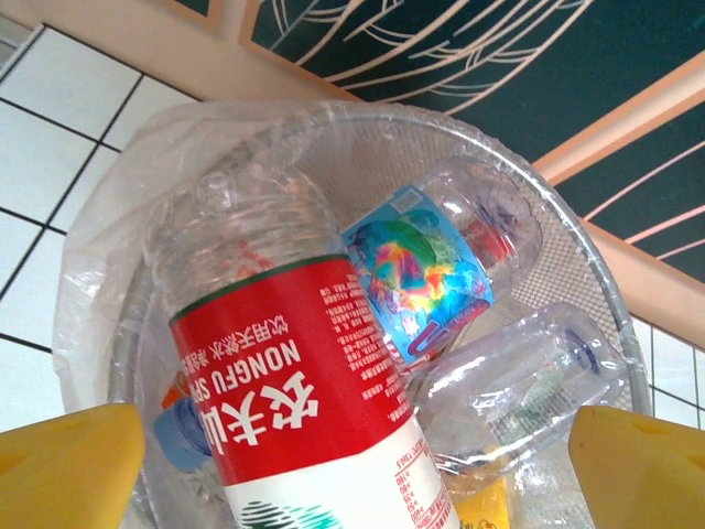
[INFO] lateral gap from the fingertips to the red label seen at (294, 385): left by 16 millimeters
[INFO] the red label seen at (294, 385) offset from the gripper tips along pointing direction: 19 millimeters
